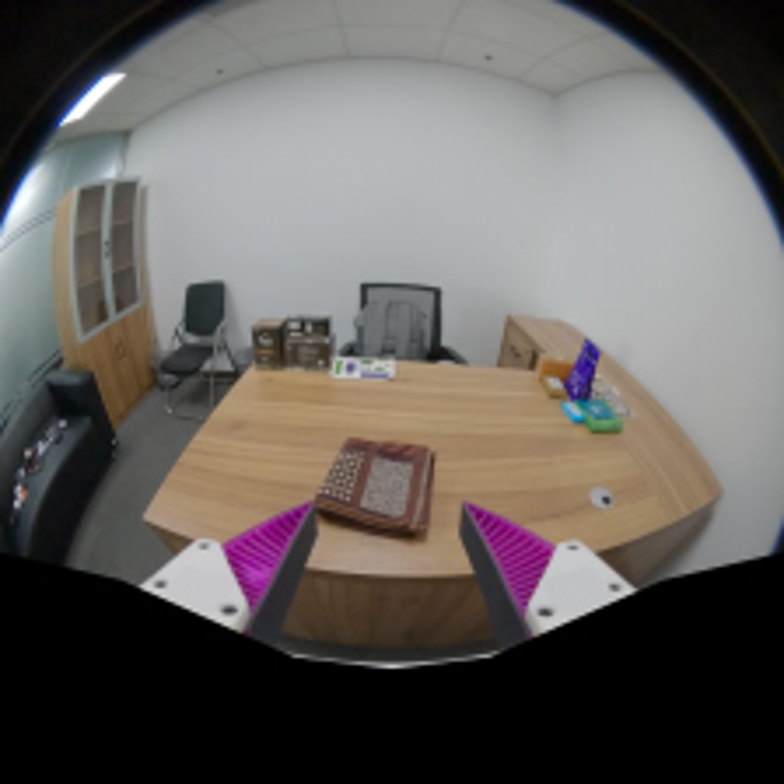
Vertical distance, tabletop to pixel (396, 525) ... 2.8 centimetres
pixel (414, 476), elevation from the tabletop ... 4.3 centimetres
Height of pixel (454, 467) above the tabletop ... 0.0 centimetres
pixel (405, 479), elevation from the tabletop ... 4.0 centimetres
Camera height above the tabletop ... 43.7 centimetres
